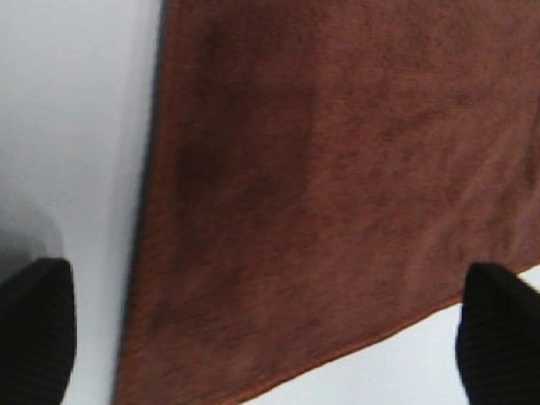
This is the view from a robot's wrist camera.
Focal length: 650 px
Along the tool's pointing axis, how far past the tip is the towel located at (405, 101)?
85 millimeters

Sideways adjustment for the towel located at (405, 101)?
Right: 42 millimeters

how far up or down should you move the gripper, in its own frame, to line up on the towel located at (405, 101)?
Up: 13 millimeters

